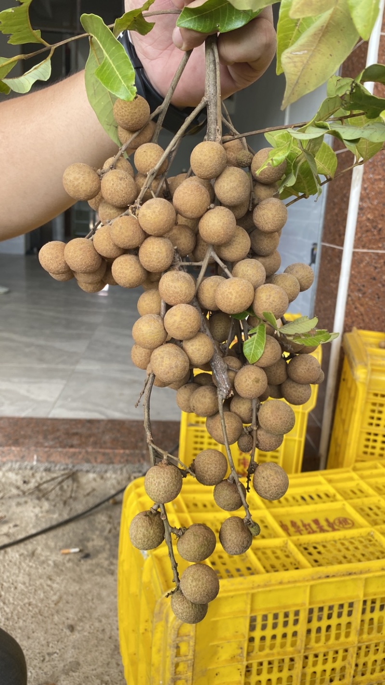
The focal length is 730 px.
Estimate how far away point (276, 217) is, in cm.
47.1
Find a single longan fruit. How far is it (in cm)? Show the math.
Location: (162, 483)
Edge pixels: (156, 503), (169, 464)
Size in pixels = √((169 - 156)² + (503 - 464)²) = 41 px
Actual size ≈ 2.7 cm
Distance from the camera = focal length × actual size / size in pixels = 730 × 2.7 / 41 = 48.1 cm
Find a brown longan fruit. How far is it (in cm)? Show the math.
Location: (170, 363)
Edge pixels: (160, 345), (178, 380)
Size in pixels = √((178 - 160)² + (380 - 345)²) = 39 px
Actual size ≈ 2.4 cm
Distance from the camera = focal length × actual size / size in pixels = 730 × 2.4 / 39 = 44.9 cm
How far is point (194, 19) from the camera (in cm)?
44.3
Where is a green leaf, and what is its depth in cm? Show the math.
Location: (99, 92)
Edge pixels: (89, 37), (118, 146)
Size in pixels = √((118 - 89)² + (146 - 37)²) = 113 px
Actual size ≈ 7.8 cm
Distance from the camera = focal length × actual size / size in pixels = 730 × 7.8 / 113 = 50.4 cm
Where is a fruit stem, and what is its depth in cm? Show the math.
Location: (231, 462)
Edge pixels: (217, 390), (249, 524)
Size in pixels = √((249 - 217)² + (524 - 390)²) = 138 px
Actual size ≈ 9.4 cm
Distance from the camera = focal length × actual size / size in pixels = 730 × 9.4 / 138 = 49.7 cm
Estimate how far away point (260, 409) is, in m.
0.497
